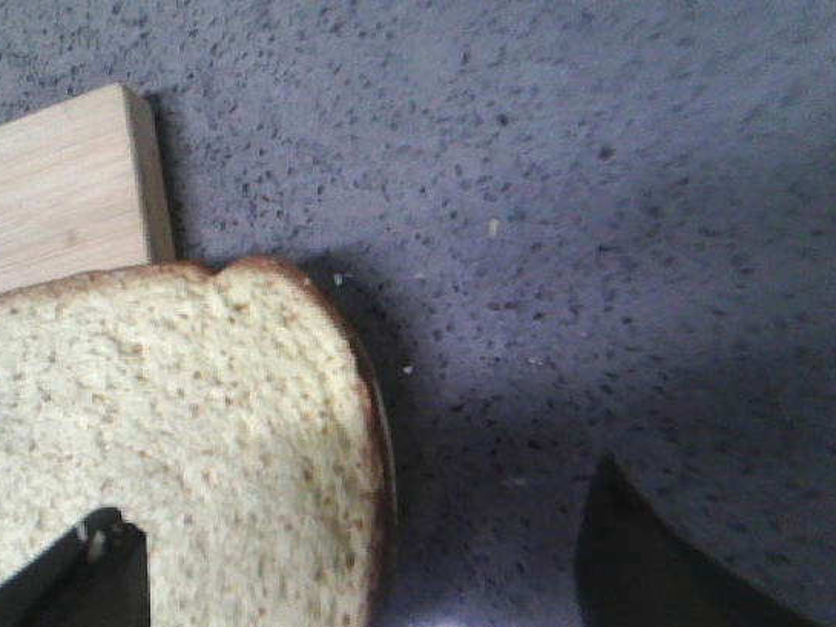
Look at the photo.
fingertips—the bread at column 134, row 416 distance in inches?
~3.6 inches
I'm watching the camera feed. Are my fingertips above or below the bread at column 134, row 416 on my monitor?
below
